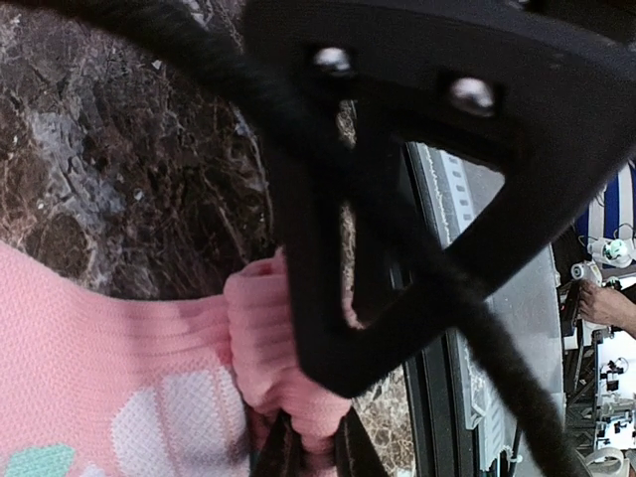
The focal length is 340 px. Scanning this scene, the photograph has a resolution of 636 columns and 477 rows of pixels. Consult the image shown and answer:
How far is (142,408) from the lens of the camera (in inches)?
2.74

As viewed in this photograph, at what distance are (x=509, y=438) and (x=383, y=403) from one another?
200 mm

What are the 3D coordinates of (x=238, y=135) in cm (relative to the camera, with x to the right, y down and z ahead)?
(-2.5, -3.7, 11.4)

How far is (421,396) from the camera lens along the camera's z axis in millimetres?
157

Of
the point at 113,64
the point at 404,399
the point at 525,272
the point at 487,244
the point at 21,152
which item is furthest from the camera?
the point at 525,272

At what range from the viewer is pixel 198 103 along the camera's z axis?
10.5 cm

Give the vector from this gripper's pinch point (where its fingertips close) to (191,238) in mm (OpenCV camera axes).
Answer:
(-37, -55, 3)

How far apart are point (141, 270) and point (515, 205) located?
8.6 cm

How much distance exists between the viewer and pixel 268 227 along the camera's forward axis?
115 mm

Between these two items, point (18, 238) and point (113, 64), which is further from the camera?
point (113, 64)

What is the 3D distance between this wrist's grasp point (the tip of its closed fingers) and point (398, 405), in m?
0.07

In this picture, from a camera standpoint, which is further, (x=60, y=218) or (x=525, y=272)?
(x=525, y=272)

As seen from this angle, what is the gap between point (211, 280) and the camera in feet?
0.32

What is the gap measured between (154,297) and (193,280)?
1.3 cm

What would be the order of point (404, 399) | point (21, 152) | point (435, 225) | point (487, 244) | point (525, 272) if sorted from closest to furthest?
1. point (487, 244)
2. point (21, 152)
3. point (404, 399)
4. point (435, 225)
5. point (525, 272)

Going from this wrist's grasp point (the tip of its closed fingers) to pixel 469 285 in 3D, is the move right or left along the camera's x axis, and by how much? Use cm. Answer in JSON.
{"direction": "right", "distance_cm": 2.1}

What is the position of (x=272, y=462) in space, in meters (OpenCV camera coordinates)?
(-0.008, 0.048, 0.062)

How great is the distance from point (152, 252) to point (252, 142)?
5.5 cm

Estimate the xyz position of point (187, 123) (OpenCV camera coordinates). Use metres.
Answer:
(-0.040, -0.038, 0.101)

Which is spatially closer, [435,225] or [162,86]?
[162,86]

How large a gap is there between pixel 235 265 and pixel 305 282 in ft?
0.15

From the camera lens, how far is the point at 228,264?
10.2 centimetres

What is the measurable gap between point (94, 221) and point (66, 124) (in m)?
0.03

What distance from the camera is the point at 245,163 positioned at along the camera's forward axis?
11.4 cm

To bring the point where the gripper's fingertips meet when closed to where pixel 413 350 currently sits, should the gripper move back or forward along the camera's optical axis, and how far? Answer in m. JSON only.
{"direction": "back", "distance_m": 0.037}

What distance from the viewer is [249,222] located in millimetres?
111

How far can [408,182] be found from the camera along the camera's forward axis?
0.18 m
